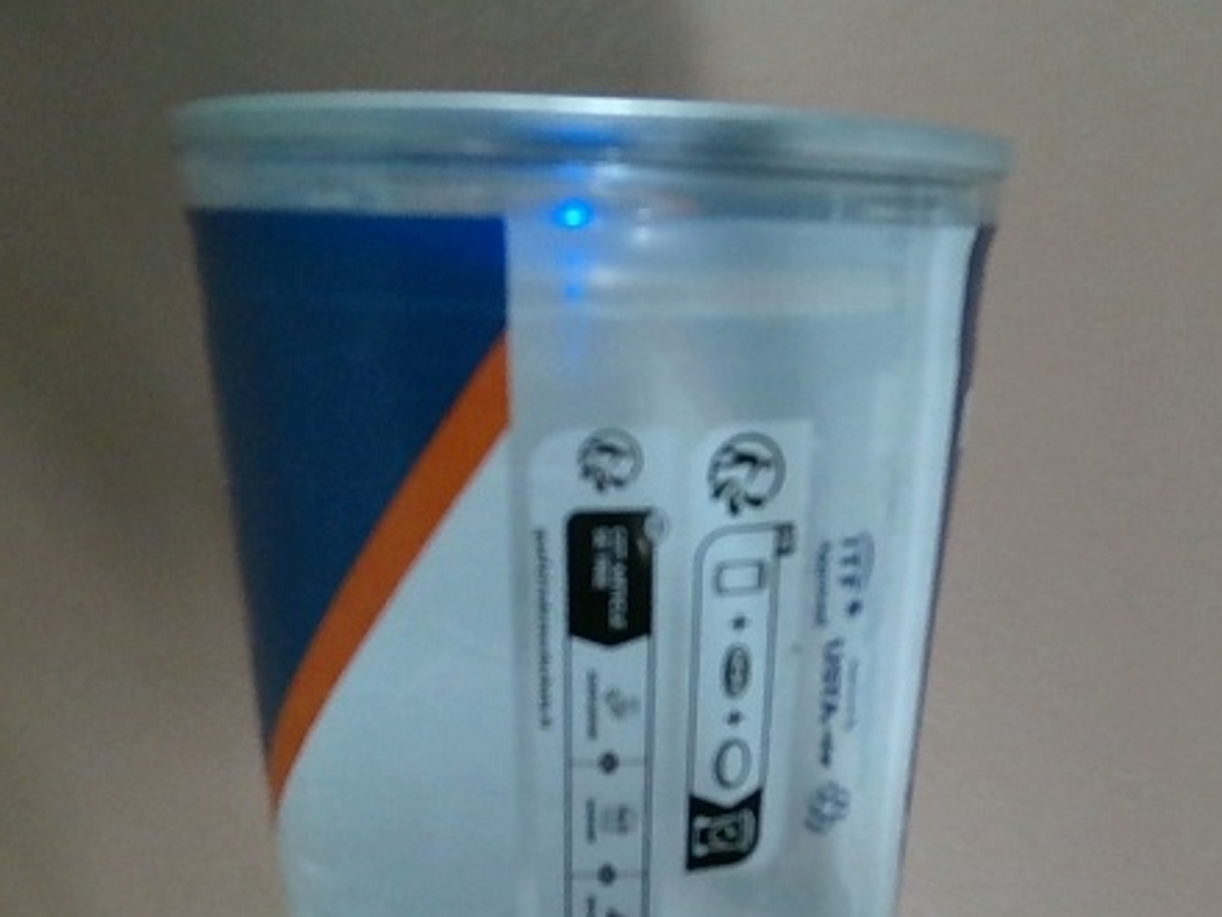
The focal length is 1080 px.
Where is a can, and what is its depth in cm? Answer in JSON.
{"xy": [595, 376], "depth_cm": 8.3}
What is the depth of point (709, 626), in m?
0.091
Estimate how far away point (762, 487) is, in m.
0.090
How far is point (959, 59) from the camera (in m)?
0.193
